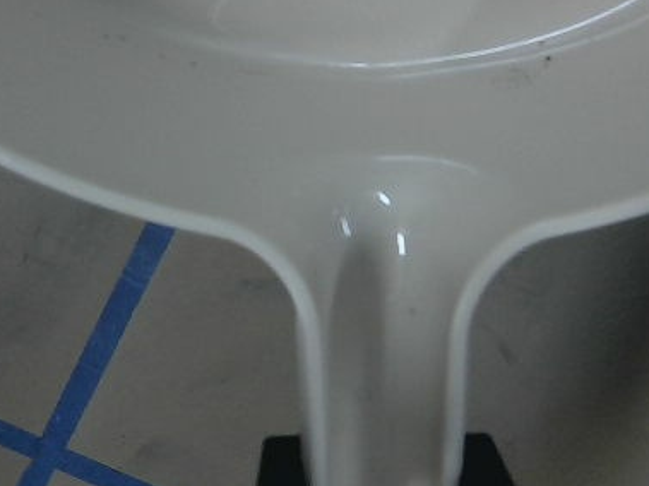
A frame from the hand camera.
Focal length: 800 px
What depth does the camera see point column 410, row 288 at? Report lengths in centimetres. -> Roughly 14.1 cm
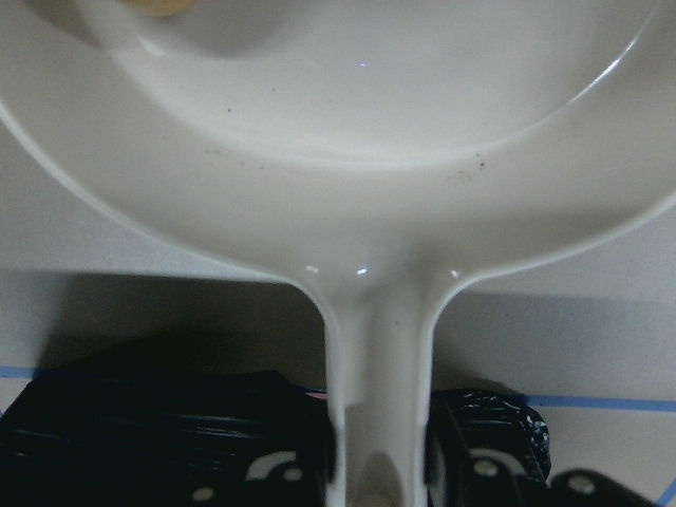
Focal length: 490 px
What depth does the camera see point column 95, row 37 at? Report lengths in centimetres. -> Roughly 16.0 cm
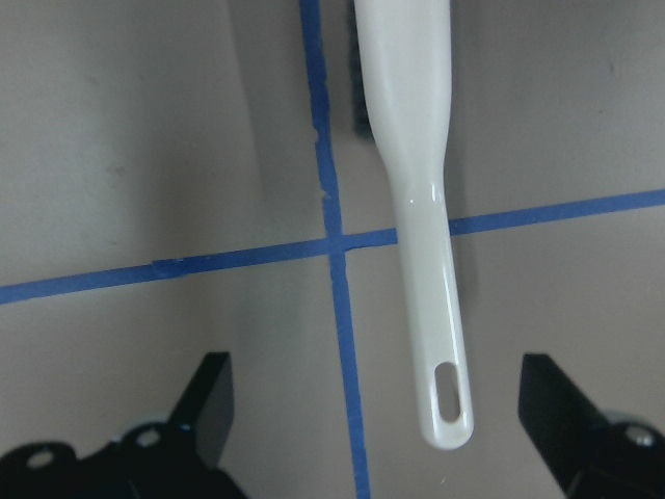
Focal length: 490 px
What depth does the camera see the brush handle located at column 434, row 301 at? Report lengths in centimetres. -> Roughly 21.4 cm
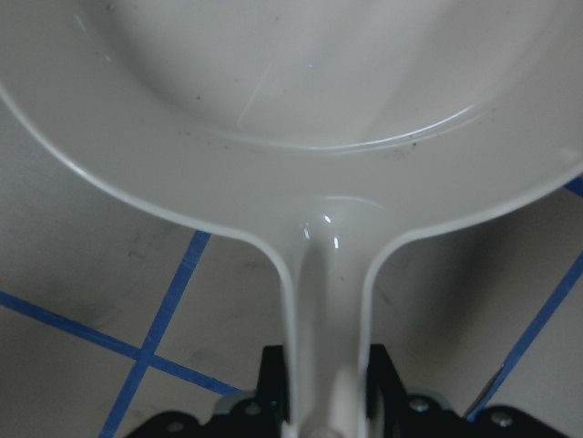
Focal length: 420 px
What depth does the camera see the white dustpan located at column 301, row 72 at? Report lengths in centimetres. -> Roughly 16.8 cm
